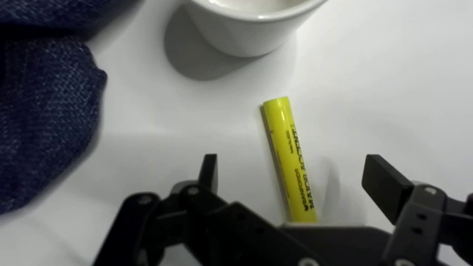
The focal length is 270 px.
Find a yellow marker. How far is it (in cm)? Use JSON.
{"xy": [290, 147], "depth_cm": 18.3}
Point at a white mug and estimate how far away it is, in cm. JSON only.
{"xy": [247, 34], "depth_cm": 13.2}
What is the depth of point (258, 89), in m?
0.199
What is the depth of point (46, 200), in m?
0.193
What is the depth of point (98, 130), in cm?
19.5
